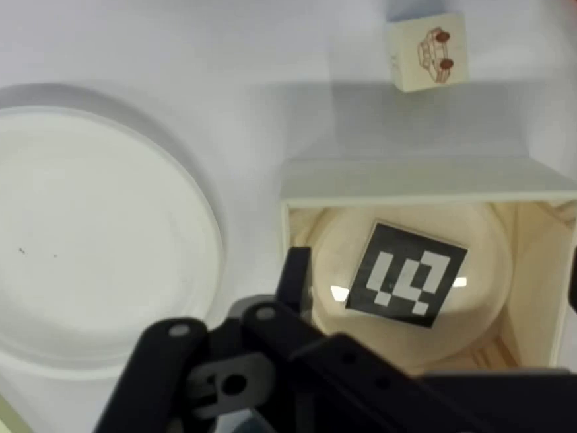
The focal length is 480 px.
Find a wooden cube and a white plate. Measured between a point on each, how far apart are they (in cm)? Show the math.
Wooden cube: pixel (427, 40), depth ≈ 21.2 cm
White plate: pixel (75, 236), depth ≈ 25.1 cm
Offset across the image ≈ 19.7 cm
Depth offset = 25.1 - 21.2 = 3.9 cm
Straight-line distance = sqrt(offset across the image^2 + depth offset^2) = sqrt(19.7^2 + 3.9^2) = 20.1 cm
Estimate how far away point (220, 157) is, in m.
0.243
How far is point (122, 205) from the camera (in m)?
0.247
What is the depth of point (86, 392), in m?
0.288
